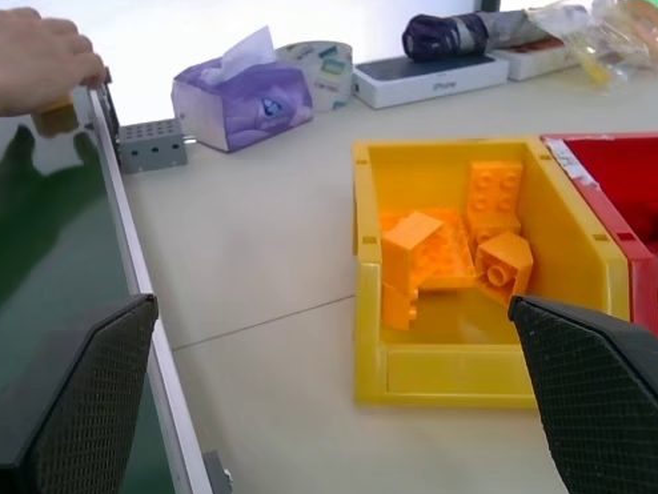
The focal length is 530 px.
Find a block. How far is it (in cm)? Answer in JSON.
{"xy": [504, 258], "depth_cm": 29.6}
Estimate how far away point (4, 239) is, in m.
0.283
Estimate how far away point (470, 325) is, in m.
0.295
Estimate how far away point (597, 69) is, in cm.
56.3
